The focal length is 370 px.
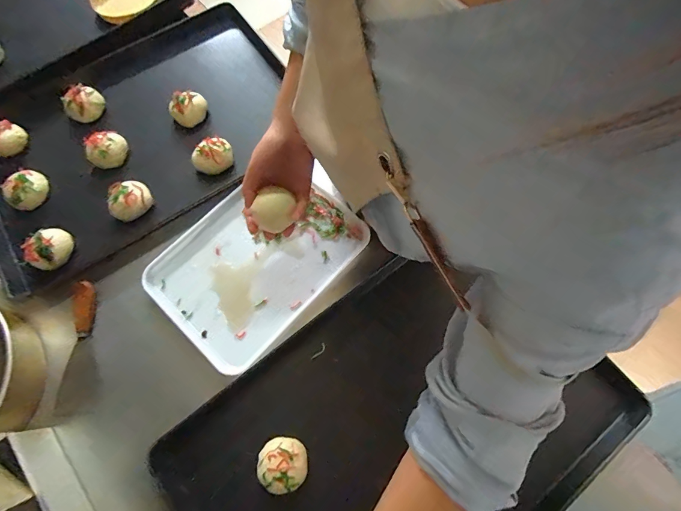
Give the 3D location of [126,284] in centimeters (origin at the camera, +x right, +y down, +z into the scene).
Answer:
(-35.6, 4.9, 62.0)

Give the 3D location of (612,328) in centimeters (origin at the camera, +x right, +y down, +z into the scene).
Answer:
(14.6, 3.9, 20.1)

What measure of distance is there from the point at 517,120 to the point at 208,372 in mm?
621

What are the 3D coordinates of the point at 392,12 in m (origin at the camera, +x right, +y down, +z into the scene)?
(0.032, -0.148, 0.227)

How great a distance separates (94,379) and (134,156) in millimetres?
440

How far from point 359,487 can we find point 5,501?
0.41m

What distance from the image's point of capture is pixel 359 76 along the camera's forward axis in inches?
10.47

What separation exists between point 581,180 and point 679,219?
0.133 feet

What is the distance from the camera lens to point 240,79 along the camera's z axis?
0.85m

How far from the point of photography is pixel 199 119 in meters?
0.70

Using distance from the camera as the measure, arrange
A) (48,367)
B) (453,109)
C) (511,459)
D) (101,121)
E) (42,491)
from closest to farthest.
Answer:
1. (453,109)
2. (511,459)
3. (42,491)
4. (48,367)
5. (101,121)

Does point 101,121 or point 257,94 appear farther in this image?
point 257,94

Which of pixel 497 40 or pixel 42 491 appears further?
pixel 42 491

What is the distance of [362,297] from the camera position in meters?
0.59

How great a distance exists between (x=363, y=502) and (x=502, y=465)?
0.30 metres

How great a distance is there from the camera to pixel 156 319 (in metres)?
0.64

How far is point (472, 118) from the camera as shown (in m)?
0.21

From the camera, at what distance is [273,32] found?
190.3 centimetres

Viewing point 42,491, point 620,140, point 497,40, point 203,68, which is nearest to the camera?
point 620,140

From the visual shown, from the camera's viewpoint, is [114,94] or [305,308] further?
[114,94]

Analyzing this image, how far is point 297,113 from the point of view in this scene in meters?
0.40

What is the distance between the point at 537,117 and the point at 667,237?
78 mm

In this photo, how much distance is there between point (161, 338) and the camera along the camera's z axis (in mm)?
638
